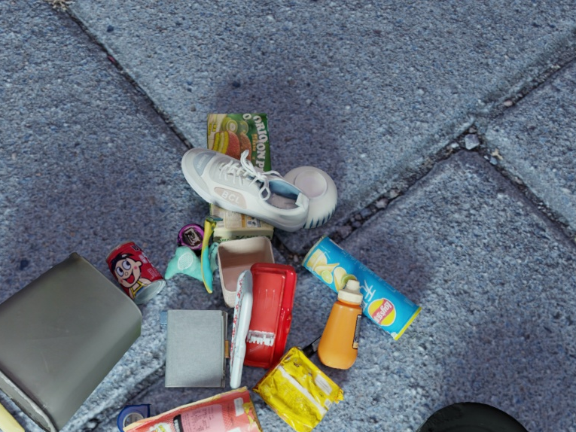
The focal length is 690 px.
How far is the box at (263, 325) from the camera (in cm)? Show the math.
Edge pixels: (254, 263), (238, 387)
Real span across the view ≈ 19.7 cm
Span in the image = √((254 - 238)² + (387 - 263)²) = 125 px
Depth = focal length × real span / span in the image = 690 × 19.7 / 125 = 108.7 cm
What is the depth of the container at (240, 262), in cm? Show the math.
Edge pixels: (233, 239), (233, 307)
Real span across the view ≈ 11.5 cm
Span in the image = 307 - 239 = 68 px
Depth = focal length × real span / span in the image = 690 × 11.5 / 68 = 116.7 cm
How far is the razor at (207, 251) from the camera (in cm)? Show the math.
Edge pixels: (215, 216), (207, 291)
Real span across the view ≈ 12.8 cm
Span in the image = √((215 - 207)² + (291 - 216)²) = 75 px
Depth = focal length × real span / span in the image = 690 × 12.8 / 75 = 117.8 cm
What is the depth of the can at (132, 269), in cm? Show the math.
Edge pixels: (114, 248), (153, 297)
Real span across the view ≈ 10.8 cm
Span in the image = √((153 - 114)² + (297 - 248)²) = 63 px
Depth = focal length × real span / span in the image = 690 × 10.8 / 63 = 118.3 cm
